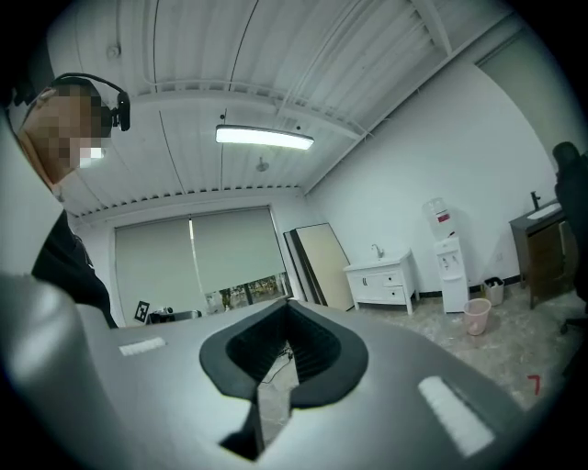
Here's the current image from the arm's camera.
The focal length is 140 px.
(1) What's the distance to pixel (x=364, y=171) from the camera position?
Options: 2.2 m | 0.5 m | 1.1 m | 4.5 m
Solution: 2.2 m
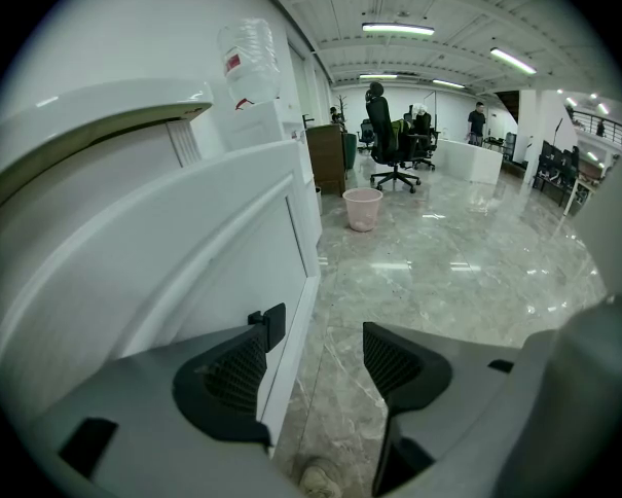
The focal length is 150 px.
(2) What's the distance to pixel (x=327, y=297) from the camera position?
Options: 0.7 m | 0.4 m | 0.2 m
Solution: 0.7 m
